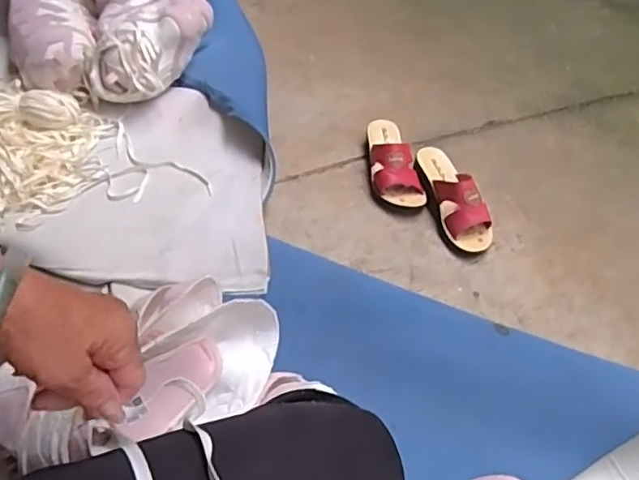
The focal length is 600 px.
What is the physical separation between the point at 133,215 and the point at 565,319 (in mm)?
716

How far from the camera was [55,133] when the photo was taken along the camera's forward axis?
1.057 meters

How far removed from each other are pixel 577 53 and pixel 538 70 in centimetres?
13.4

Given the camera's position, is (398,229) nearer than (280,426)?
No

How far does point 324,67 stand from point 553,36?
55.9cm

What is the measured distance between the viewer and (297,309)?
881 millimetres

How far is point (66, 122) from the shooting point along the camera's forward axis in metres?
1.076

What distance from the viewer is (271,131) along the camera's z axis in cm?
116.7

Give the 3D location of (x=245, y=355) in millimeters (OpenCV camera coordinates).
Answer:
(-80, 125, 642)

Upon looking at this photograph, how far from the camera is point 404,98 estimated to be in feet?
4.143

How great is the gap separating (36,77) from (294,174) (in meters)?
0.490

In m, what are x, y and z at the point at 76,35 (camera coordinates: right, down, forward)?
(-0.441, -0.372, 1.081)

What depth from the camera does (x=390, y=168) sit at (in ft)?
3.400

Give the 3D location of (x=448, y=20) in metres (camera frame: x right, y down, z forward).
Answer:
(0.320, -0.543, 1.473)

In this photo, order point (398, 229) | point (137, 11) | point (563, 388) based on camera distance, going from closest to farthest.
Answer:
point (563, 388)
point (398, 229)
point (137, 11)

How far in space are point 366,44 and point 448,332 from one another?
80.6cm

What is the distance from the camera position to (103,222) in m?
0.967

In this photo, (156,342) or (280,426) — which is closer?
(280,426)

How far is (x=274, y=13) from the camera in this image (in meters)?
1.418

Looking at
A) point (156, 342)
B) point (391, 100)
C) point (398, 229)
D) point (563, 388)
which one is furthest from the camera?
point (391, 100)

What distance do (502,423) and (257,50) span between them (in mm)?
879

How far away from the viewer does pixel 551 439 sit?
0.738 meters

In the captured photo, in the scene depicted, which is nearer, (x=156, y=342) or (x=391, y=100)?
(x=156, y=342)
